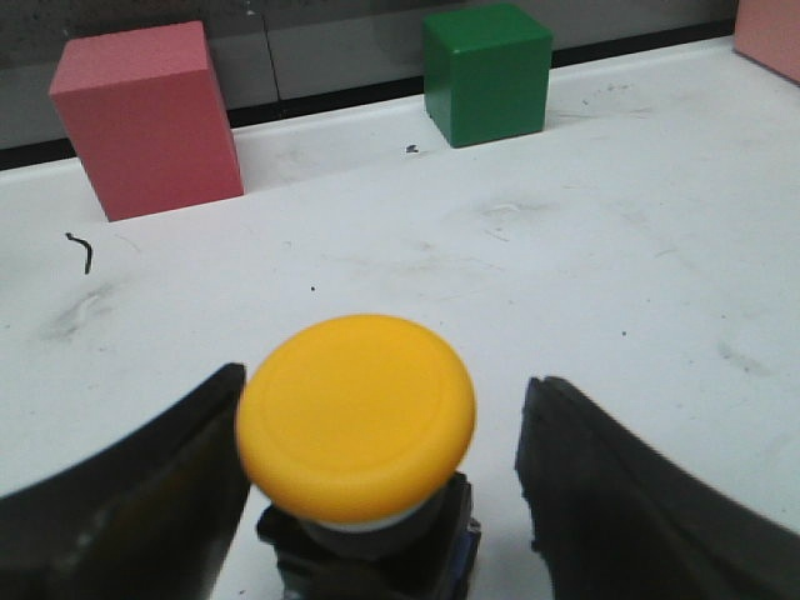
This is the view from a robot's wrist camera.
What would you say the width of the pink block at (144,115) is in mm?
To fit around the pink block at (144,115), the fingers should spread 60 mm.
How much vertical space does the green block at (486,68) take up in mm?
As it sits, the green block at (486,68) is 49 mm tall.
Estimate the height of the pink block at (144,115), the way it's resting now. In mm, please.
As it sits, the pink block at (144,115) is 60 mm tall.
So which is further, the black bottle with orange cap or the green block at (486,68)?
Between the black bottle with orange cap and the green block at (486,68), the one lying at greater depth is the green block.
